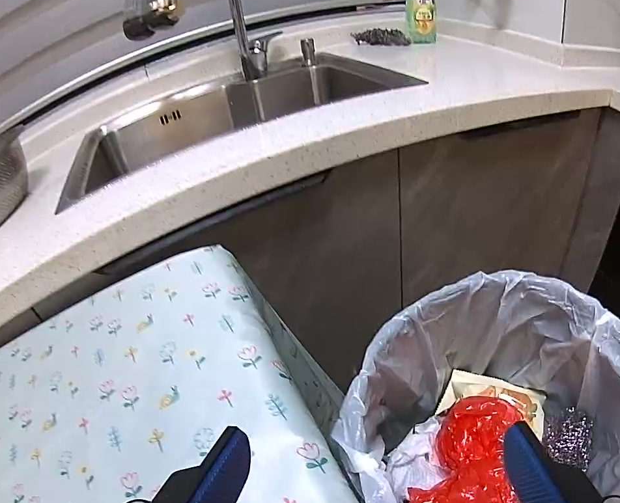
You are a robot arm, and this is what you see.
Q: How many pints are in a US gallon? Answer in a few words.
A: Eight pints
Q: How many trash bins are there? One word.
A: One
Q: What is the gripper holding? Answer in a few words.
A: Nothing
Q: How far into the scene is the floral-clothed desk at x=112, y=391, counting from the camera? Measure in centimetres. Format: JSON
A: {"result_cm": 29.9}
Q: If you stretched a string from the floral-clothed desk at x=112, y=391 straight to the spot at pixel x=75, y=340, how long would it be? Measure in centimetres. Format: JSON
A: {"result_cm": 10.1}
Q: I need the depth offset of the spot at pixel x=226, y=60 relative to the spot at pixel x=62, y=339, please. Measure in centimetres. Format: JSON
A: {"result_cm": 49.5}
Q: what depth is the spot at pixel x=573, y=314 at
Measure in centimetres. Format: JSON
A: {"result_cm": 27.9}
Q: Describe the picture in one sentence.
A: A kitchen with a steel sink set in a pale speckled counter, a table with a floral cover, and a lined trash bin containing a red plastic bag and other waste.
